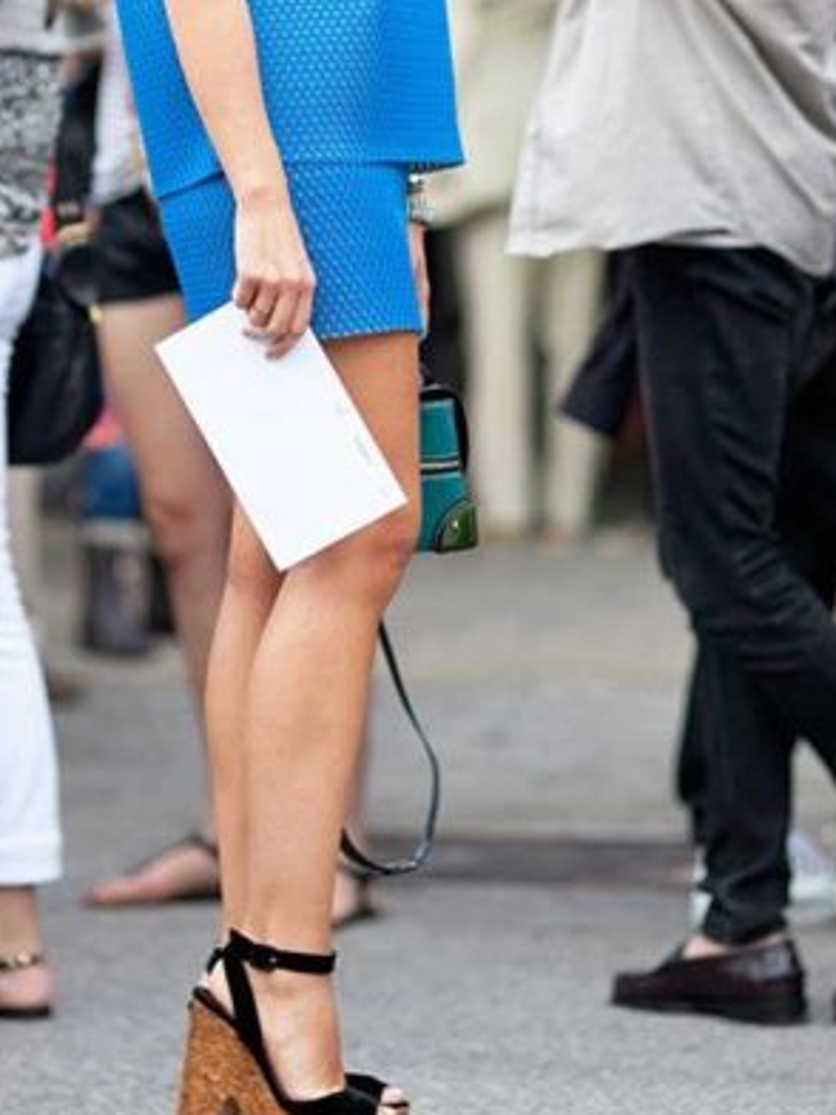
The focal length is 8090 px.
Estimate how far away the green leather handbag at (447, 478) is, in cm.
893.7
